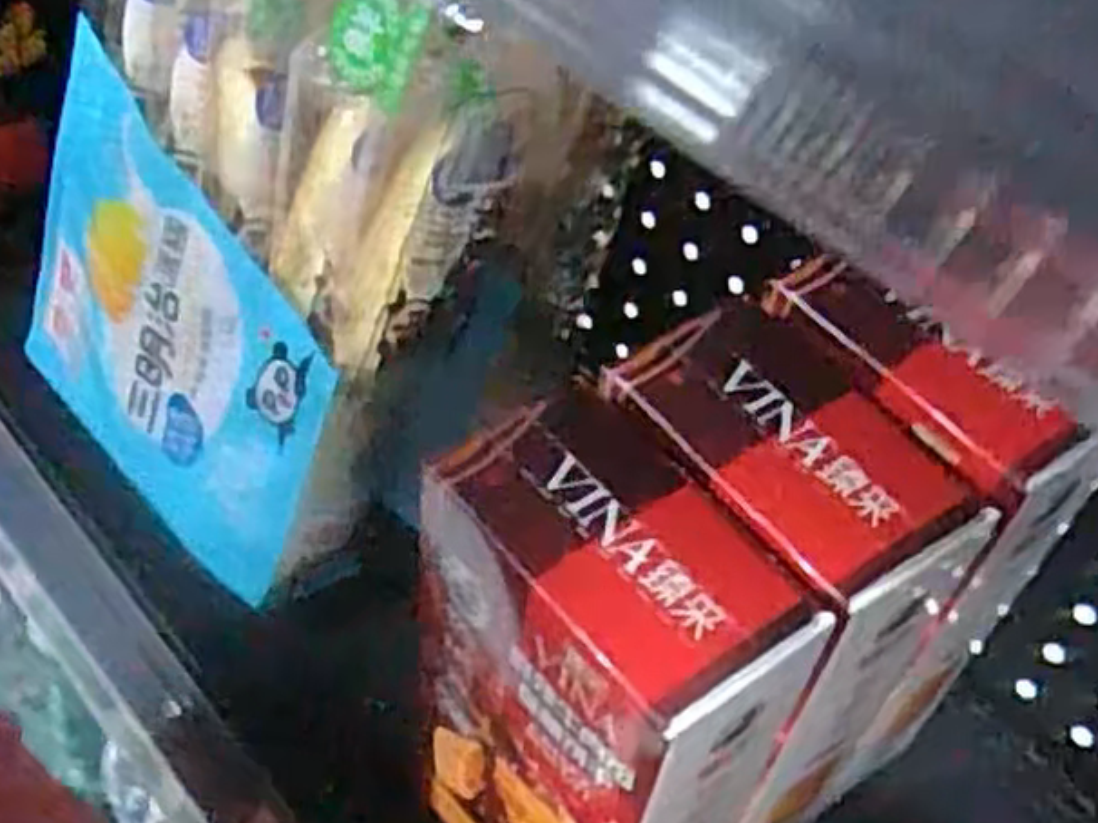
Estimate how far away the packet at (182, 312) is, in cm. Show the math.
Opposite edges: (80, 19), (259, 604)
Real size ≈ 23.5 cm
Apparent size = √((259 - 80)² + (604 - 19)²) = 612 px
Focal length ≈ 1250 px
Distance = focal length × real size / apparent size = 1250 × 23.5 / 612 = 48.0 cm
